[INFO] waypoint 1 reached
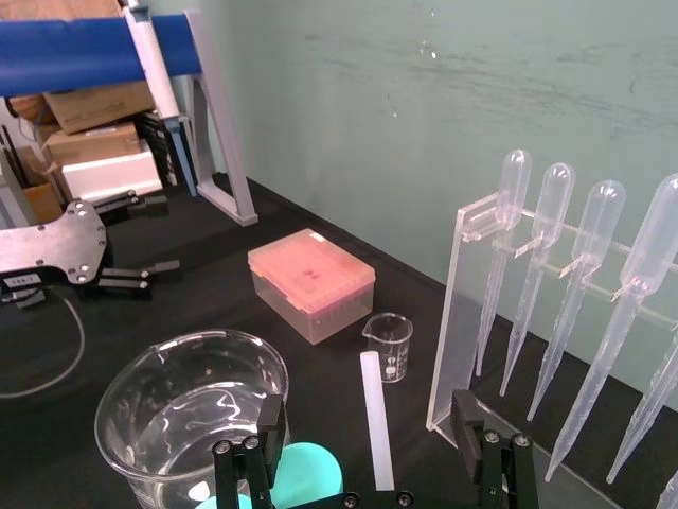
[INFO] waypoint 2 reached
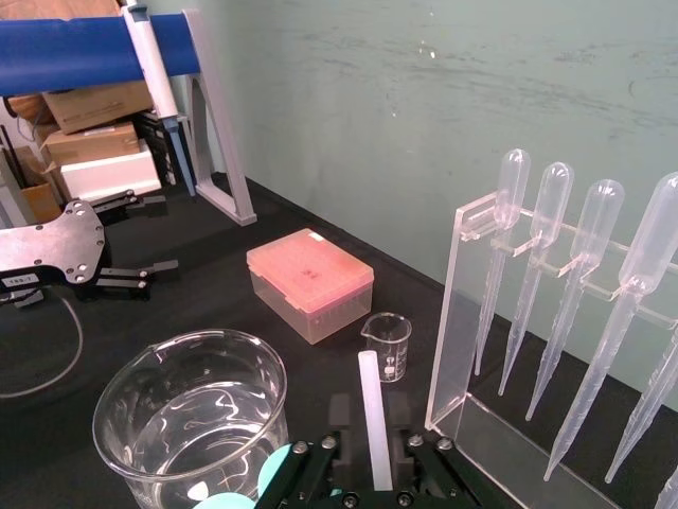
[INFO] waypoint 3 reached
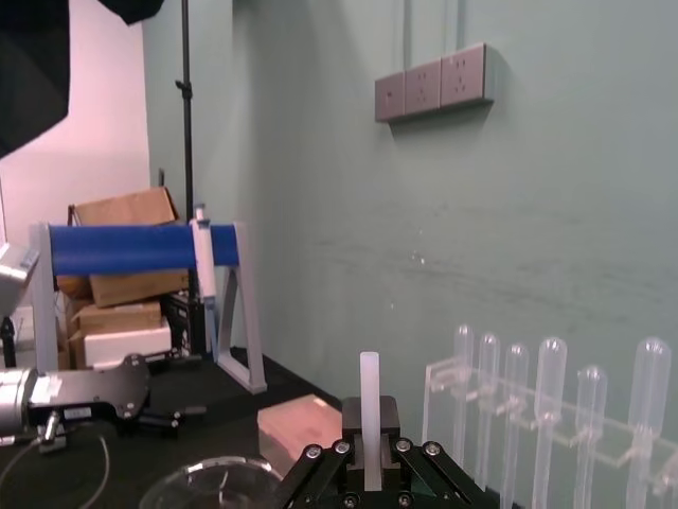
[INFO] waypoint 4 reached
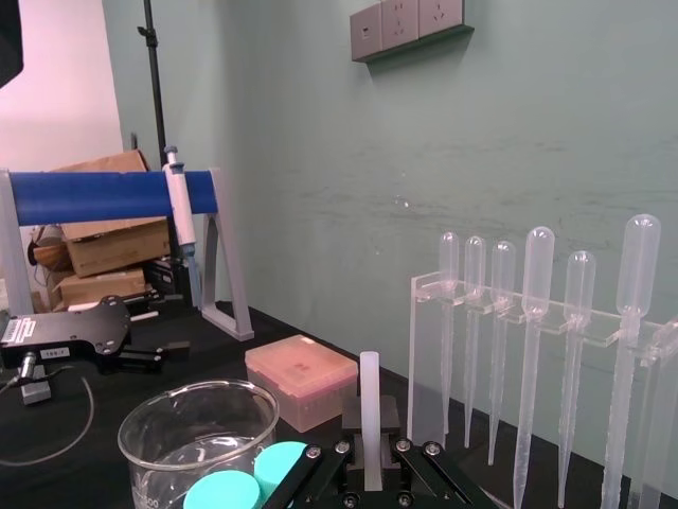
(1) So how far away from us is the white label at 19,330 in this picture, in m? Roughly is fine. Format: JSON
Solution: {"result_m": 0.36}
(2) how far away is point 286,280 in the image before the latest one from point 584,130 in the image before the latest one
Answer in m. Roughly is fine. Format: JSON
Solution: {"result_m": 0.91}
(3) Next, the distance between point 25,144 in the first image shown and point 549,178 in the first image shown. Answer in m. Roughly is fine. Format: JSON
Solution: {"result_m": 2.56}
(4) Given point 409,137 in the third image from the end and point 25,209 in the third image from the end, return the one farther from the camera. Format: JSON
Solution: {"result": "point 409,137 in the third image from the end"}
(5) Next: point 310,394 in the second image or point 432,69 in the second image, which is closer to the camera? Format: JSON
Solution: {"result": "point 310,394 in the second image"}
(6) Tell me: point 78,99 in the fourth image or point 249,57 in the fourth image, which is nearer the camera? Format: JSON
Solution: {"result": "point 249,57 in the fourth image"}
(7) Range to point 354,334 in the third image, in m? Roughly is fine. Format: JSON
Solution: {"result_m": 1.05}
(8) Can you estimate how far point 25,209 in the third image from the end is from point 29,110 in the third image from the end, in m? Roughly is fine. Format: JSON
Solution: {"result_m": 1.50}
